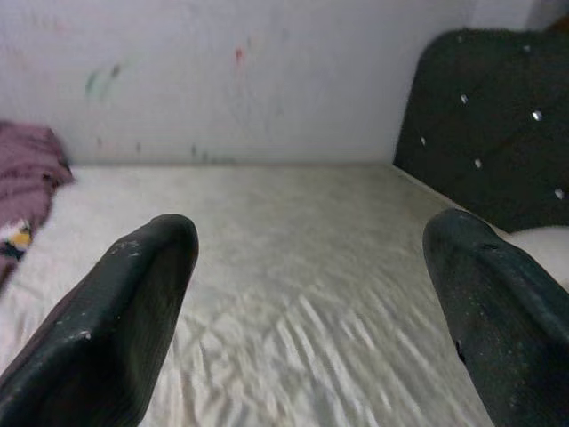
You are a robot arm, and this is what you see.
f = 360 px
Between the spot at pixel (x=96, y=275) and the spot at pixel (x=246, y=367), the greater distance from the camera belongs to the spot at pixel (x=246, y=367).
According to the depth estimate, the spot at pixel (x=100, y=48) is 106 centimetres from the camera.
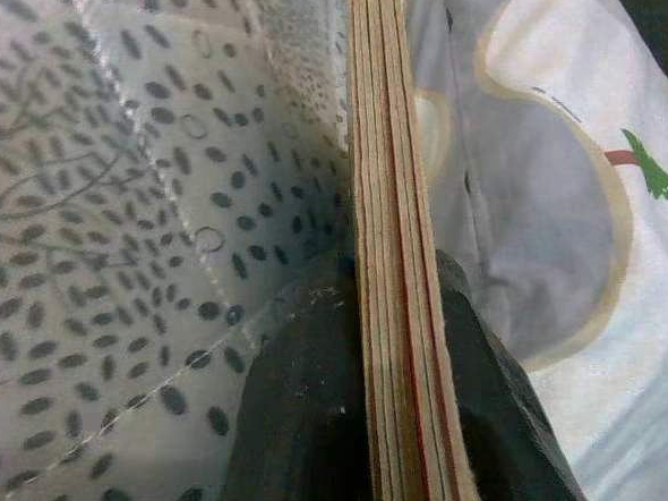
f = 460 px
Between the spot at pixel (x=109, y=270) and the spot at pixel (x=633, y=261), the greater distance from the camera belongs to the spot at pixel (x=633, y=261).
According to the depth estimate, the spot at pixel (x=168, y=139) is 11 centimetres from the camera.
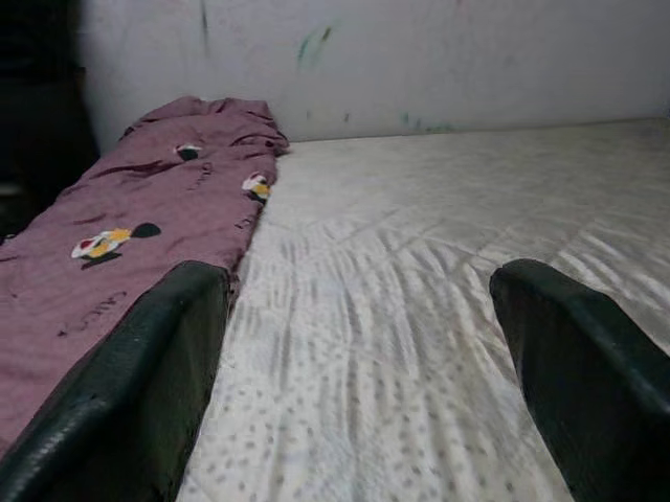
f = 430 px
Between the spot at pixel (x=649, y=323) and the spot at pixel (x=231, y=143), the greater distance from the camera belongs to the spot at pixel (x=231, y=143).
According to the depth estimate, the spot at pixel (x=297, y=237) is 73 centimetres from the camera.
